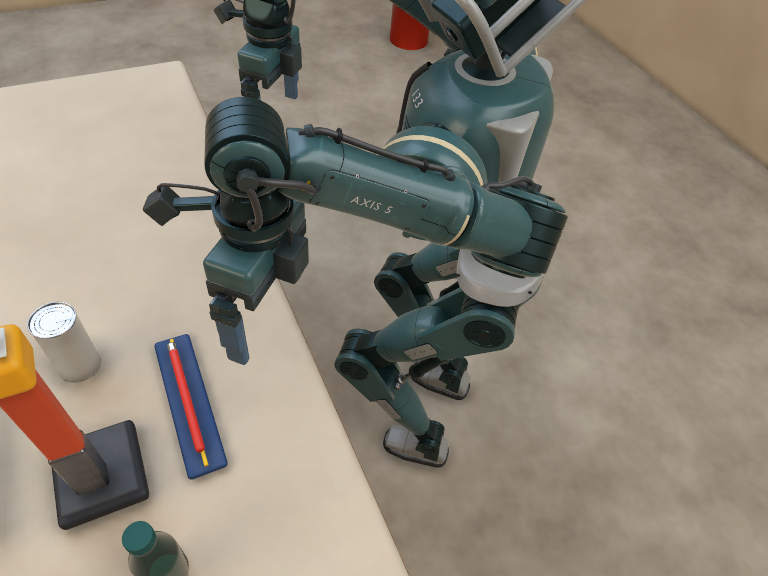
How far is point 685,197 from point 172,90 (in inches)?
87.54

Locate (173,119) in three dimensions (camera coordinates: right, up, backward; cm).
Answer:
(-50.9, 40.8, -142.2)

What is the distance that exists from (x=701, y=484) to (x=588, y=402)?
396 millimetres

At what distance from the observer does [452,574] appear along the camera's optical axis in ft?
5.163

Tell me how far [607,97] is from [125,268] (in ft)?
9.169

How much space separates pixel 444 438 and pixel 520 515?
0.302 metres

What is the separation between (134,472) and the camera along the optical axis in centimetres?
84.5

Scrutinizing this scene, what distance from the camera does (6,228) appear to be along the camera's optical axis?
45.72 inches

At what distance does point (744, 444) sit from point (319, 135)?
6.437 ft

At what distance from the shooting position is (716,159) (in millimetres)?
2850

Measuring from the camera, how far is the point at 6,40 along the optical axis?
3.029 metres

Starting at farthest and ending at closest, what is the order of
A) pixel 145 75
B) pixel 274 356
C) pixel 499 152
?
pixel 145 75, pixel 274 356, pixel 499 152

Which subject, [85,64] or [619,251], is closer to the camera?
[619,251]

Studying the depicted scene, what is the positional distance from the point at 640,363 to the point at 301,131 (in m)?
1.896

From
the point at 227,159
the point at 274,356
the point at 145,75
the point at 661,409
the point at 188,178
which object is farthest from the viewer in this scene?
the point at 661,409

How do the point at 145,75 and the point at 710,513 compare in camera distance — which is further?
the point at 710,513

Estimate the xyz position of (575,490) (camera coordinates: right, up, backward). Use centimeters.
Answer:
(57.0, -60.2, -174.7)

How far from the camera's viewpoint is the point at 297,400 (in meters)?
0.973

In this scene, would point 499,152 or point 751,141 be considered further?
point 751,141

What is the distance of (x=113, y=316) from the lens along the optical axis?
105.0 centimetres

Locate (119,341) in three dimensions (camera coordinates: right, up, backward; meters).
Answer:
(-0.459, -0.093, -1.018)

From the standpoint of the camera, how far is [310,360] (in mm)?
1026

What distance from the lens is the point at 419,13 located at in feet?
3.509
